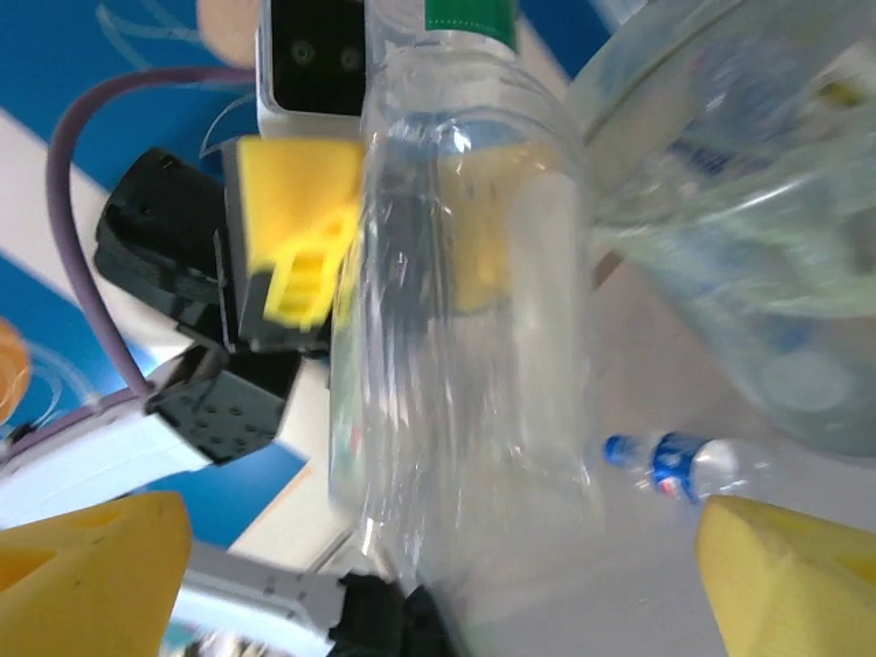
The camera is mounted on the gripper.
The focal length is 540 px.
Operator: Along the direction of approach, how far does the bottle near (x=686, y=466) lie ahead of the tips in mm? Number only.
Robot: 272
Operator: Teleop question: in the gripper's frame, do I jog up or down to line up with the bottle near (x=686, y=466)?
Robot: down
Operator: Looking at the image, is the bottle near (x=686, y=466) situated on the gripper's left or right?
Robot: right
